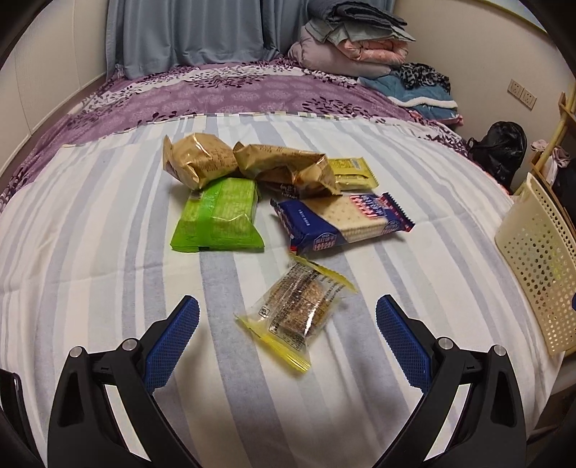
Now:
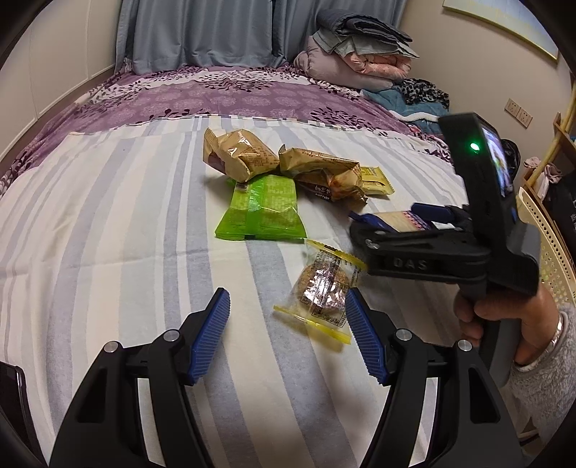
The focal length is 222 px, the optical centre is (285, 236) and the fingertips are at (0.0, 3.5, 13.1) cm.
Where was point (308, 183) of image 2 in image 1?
[273, 182]
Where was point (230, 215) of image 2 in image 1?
[182, 227]
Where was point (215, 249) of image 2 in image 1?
[169, 263]
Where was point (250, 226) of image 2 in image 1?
[201, 238]
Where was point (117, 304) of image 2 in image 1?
[87, 317]
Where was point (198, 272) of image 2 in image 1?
[153, 287]
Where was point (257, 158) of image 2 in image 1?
[210, 163]
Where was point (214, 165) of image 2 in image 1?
[171, 173]
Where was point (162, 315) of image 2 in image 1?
[120, 330]
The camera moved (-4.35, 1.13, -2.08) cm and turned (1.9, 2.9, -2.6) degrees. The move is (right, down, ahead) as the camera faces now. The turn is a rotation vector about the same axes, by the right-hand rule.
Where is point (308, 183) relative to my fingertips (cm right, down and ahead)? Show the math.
Match in image 1: (273, 182)
Lens distortion: small
Corrected for the turn = (273, 182) rotated by (-1.9, -2.9, 2.6) degrees = (264, 189)
Disparity in x = 264 - 308 = -44 px
Pixels from centre = 264 - 285 = -21 px
Depth = (focal length × move right - pixels from centre × move ahead) / disparity = (222 × (-4.35) - (-21) × (-2.08)) / (-44) = (-965.7 - 43.68) / (-44) = -1009.38 / (-44) = 22.9 cm
Right of the camera = (x - centre x) × depth / focal length = (308 - 285) × 22.9 / 222 = 2.4 cm
Down from the camera = (y - centre y) × depth / focal length = (183 - 236) × 22.9 / 222 = -5.5 cm
From the fingertips = (right, down, depth) - fingertips = (2.4, -5.5, 22.9) - (0.0, 3.5, 13.1) = (2.4, -9.0, 9.8) cm
Between the fingers? no
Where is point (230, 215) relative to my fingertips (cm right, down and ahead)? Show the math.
Match in image 1: (182, 227)
Lens distortion: too large to triangulate
Depth ≈ 17.5 cm
Right of the camera = (x - centre x) × depth / focal length = (230 - 285) × 17.5 / 222 = -4.3 cm
Down from the camera = (y - centre y) × depth / focal length = (215 - 236) × 17.5 / 222 = -1.7 cm
From the fingertips = (right, down, depth) - fingertips = (-4.3, -1.7, 17.5) - (0.0, 3.5, 13.1) = (-4.3, -5.2, 4.4) cm
Between the fingers? no
